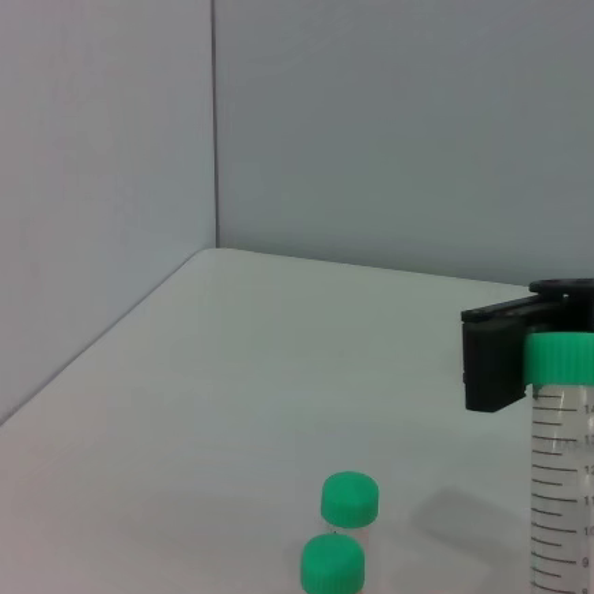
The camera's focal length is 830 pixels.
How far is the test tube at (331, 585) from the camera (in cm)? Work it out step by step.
Physical size: about 2.0 cm
Opposite edges: (302, 585), (362, 585)
Apparent size = 362 - 302 = 60 px
Depth = focal length * physical size / apparent size = 830 * 2.0 / 60 = 27.7 cm
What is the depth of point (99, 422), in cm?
53.8
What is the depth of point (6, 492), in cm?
46.9
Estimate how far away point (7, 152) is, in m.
0.493
